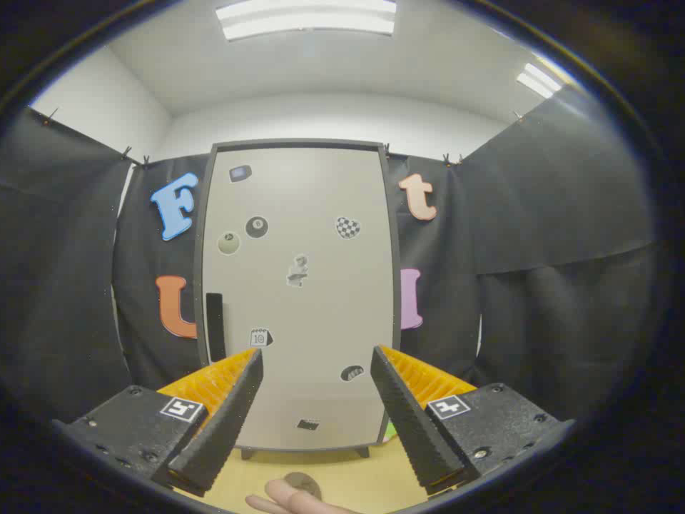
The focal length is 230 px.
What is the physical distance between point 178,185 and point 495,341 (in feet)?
5.895

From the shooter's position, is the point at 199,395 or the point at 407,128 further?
the point at 407,128

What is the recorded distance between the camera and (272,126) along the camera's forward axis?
5.176 feet

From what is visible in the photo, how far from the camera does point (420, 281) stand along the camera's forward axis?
108.8 cm

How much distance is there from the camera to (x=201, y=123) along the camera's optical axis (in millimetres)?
1576

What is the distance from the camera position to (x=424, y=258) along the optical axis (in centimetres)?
110.1

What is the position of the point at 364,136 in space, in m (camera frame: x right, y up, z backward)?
(0.208, 1.071, -1.599)

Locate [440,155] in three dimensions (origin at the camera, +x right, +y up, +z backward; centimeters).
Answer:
(83.6, 95.4, -164.3)

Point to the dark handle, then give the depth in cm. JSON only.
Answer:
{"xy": [214, 326], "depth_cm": 34.8}

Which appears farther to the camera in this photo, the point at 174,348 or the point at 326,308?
the point at 174,348

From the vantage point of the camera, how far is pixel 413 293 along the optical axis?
41.98 inches

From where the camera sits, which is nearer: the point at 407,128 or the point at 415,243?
the point at 415,243

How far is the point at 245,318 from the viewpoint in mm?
369

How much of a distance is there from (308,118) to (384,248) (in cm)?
177.5

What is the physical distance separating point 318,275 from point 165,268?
928 millimetres

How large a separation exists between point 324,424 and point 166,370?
948 mm

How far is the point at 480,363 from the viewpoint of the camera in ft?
3.026

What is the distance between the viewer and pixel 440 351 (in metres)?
1.043
